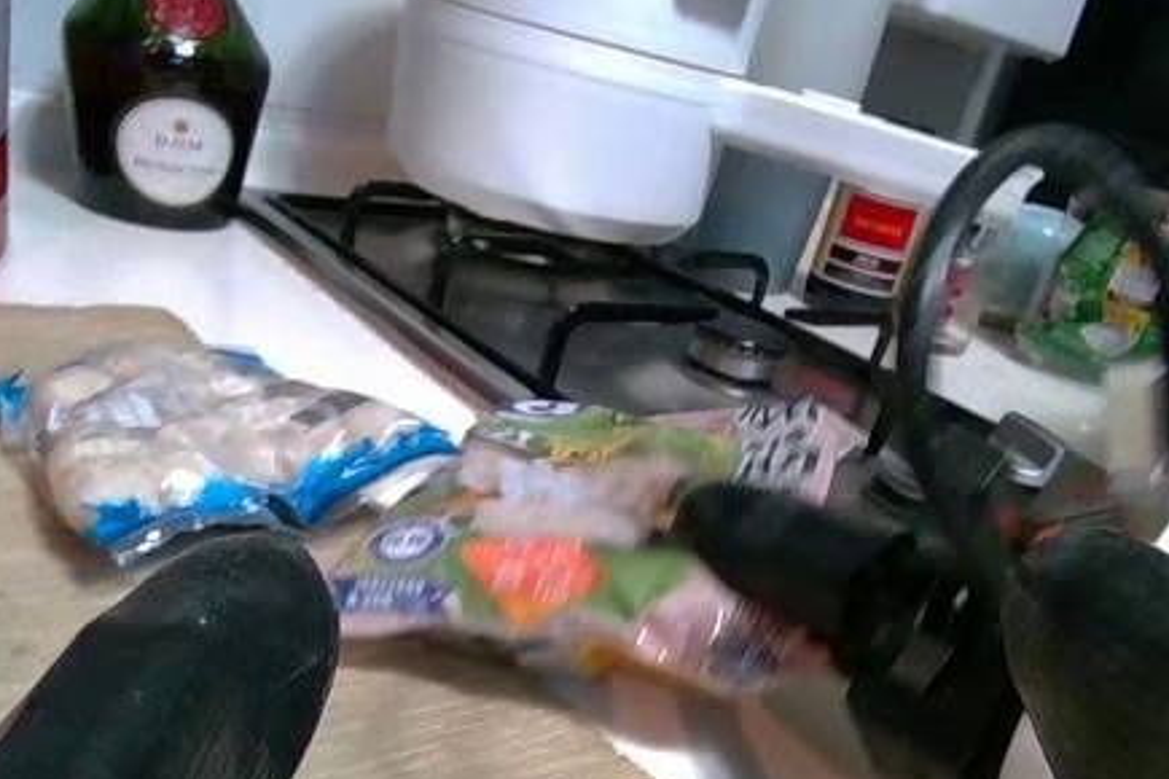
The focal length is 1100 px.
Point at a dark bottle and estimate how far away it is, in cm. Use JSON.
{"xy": [167, 57], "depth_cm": 52.4}
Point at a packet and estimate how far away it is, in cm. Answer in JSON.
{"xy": [159, 441], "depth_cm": 29.8}
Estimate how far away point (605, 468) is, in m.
0.30
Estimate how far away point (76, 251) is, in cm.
50.0
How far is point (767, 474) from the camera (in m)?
0.30
